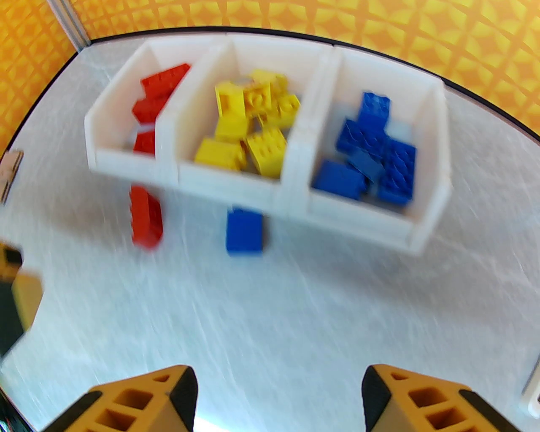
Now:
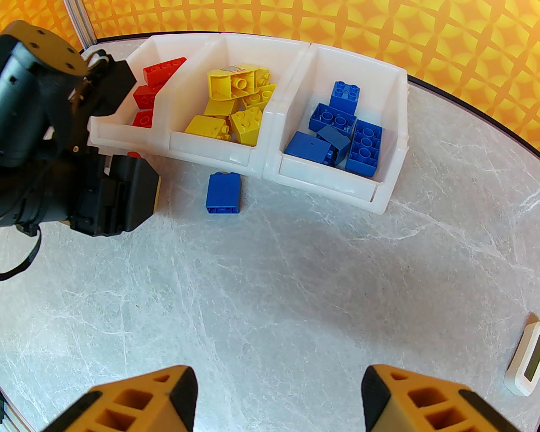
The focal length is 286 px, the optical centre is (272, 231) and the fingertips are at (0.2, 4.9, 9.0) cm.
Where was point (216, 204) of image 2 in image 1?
[237, 246]
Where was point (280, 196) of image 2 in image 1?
[307, 234]
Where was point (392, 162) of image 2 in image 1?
[434, 201]
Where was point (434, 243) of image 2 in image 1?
[466, 276]
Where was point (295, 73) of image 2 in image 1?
[320, 89]
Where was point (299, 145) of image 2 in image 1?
[329, 179]
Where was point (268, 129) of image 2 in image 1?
[294, 164]
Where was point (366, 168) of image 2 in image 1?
[401, 200]
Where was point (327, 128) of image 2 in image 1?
[358, 152]
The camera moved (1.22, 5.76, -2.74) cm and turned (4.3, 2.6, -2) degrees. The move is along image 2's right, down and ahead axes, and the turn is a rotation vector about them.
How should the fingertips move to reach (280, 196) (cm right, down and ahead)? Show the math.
Match in image 1: (307, 234)
Lens distortion: small
With the camera's turn undone = (307, 234) rotated by (-4.3, -2.6, 2) degrees = (293, 256)
Disparity in y = 256 - 196 = 60 px
Pixels from centre = 256 - 231 = 25 px
Depth = (focal length * move down - pixels from centre * move ahead) / disparity = (286 * 5.76 - 25 * (-2.74)) / 60 = (1647.36 - (-68.5)) / 60 = 1715.86 / 60 = 28.6 cm
Right of the camera = (x - centre x) * depth / focal length = (280 - 272) * 28.6 / 286 = 0.8 cm
Down from the camera = (y - centre y) * depth / focal length = (196 - 231) * 28.6 / 286 = -3.5 cm
From the fingertips = (right, down, depth) - fingertips = (0.8, -3.5, 28.6) - (0.2, 4.9, 9.0) = (0.6, -8.4, 19.6) cm
Between the fingers? no
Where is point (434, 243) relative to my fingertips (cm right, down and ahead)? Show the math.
Match in image 1: (466, 276)
Lens distortion: too large to triangulate
Depth ~ 26.7 cm
Right of the camera ~ 17.4 cm
Down from the camera ~ 1.2 cm
From the fingertips = (right, down, depth) - fingertips = (17.4, 1.2, 26.7) - (0.2, 4.9, 9.0) = (17.2, -3.7, 17.7) cm
Between the fingers? no
